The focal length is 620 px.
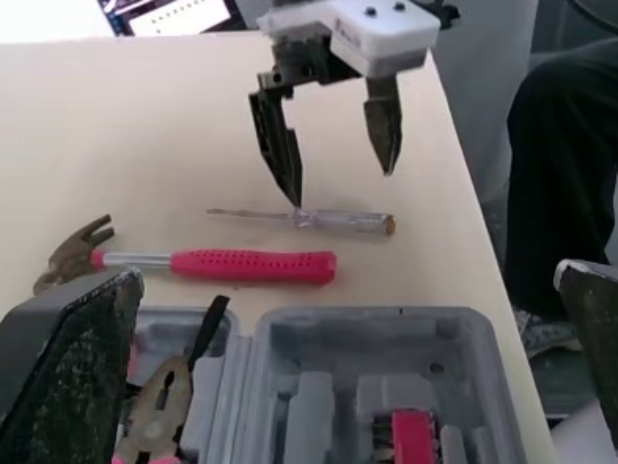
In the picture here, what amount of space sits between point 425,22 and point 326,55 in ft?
0.199

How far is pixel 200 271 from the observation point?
367 millimetres

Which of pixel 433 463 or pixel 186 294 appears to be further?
pixel 186 294

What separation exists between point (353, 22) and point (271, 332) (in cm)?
15.8

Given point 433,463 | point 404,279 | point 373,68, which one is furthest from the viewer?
point 404,279

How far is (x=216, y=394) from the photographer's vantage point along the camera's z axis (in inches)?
11.10

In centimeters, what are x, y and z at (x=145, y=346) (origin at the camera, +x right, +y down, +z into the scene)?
(-8.2, 5.8, 31.3)

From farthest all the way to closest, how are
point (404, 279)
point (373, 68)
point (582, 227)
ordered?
point (582, 227) → point (404, 279) → point (373, 68)

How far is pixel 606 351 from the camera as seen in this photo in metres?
0.090

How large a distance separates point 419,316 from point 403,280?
0.170ft

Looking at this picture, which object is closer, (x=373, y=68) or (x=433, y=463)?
(x=433, y=463)

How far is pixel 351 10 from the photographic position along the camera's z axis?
30.7cm

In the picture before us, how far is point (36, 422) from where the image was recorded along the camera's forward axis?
0.064 meters

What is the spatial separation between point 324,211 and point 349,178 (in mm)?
48

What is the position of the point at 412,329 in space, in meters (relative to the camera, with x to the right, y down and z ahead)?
(0.052, 0.049, 0.309)

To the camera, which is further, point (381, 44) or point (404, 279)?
point (404, 279)

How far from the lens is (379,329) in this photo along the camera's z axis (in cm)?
31.1

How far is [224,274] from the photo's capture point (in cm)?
36.6

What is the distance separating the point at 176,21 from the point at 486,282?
816 mm

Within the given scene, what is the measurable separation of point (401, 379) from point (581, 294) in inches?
7.56

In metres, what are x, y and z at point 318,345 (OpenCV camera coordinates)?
(0.005, 0.056, 0.309)

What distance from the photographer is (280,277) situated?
1.190 feet

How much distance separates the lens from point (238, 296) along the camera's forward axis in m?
0.358
